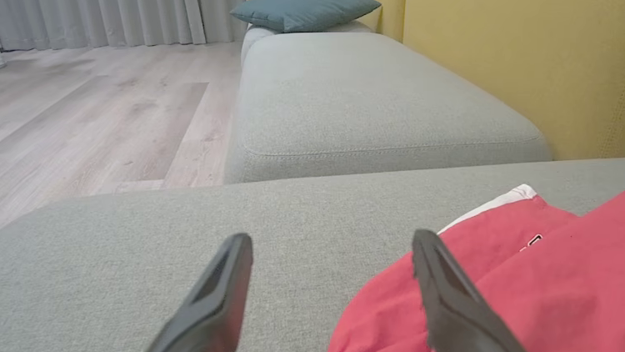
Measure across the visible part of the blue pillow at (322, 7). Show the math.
Actual size ≈ 65.5 cm
Edge pixels: (231, 11), (380, 6)
Apparent size = √((380 - 231)² + (11 - 6)²) = 149 px
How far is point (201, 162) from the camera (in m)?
1.412
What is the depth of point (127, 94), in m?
2.131
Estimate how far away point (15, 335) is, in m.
0.274
